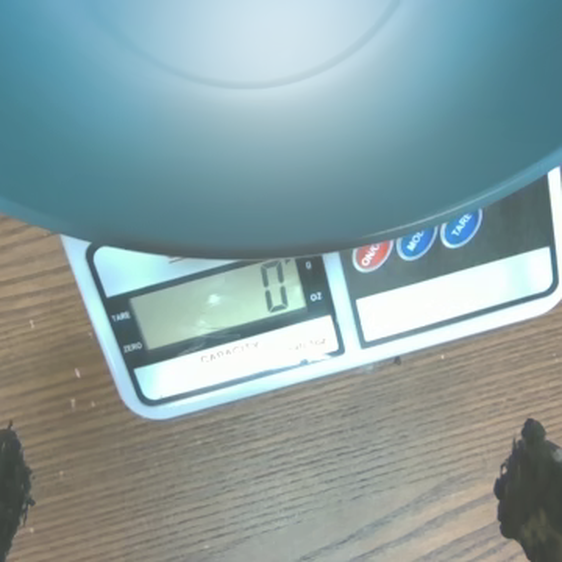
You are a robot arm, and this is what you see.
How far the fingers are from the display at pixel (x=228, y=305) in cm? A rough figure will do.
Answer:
7 centimetres
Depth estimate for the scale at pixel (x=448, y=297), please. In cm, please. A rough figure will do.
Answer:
16 centimetres
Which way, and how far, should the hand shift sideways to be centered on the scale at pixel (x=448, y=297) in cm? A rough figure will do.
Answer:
right: 6 centimetres
